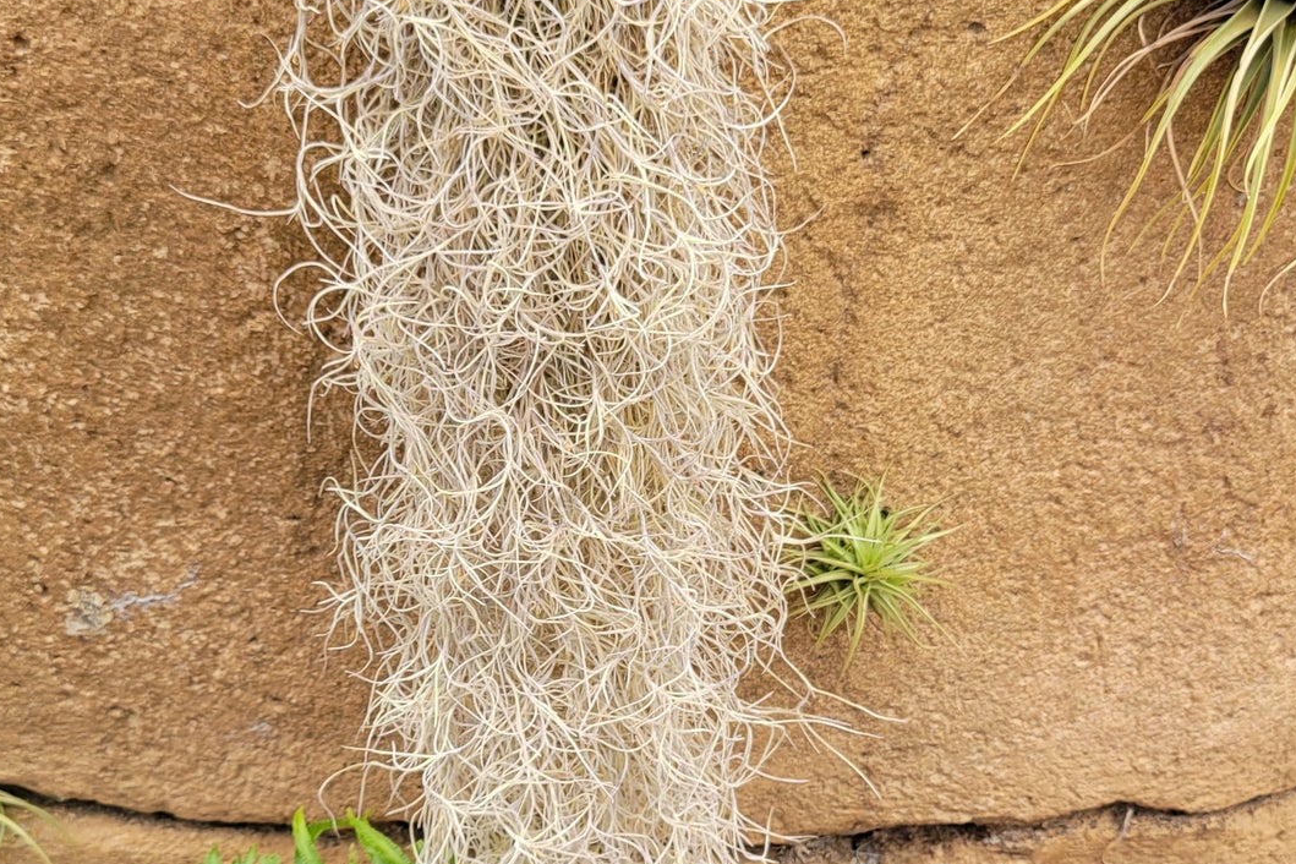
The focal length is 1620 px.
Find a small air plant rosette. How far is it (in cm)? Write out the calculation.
Location: (862, 563)
Edge pixels: (847, 479), (849, 662)
Span in the image = sqrt((849 - 847)**2 + (662 - 479)**2) = 183 px
Real span ~ 7.4 cm
Depth = focal length * real span / span in the image = 1620 * 7.4 / 183 = 65.5 cm
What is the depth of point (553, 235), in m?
0.531
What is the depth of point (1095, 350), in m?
0.637
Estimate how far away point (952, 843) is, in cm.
73.1
